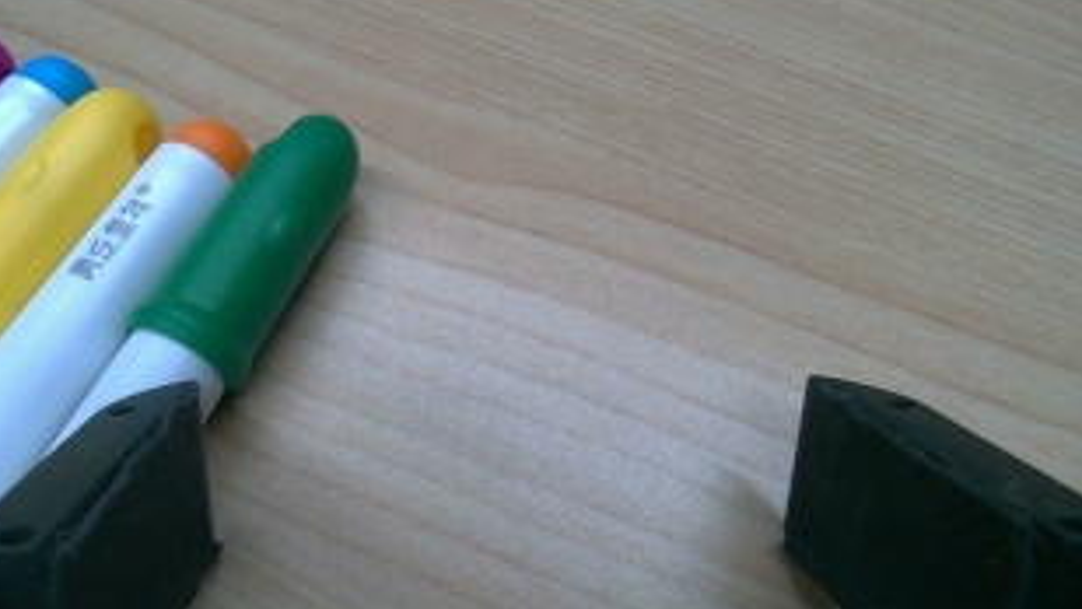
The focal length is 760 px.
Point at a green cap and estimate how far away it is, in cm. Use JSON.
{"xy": [218, 299], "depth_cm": 9.2}
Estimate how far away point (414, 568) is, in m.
0.101
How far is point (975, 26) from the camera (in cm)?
15.4
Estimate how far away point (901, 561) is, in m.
0.071
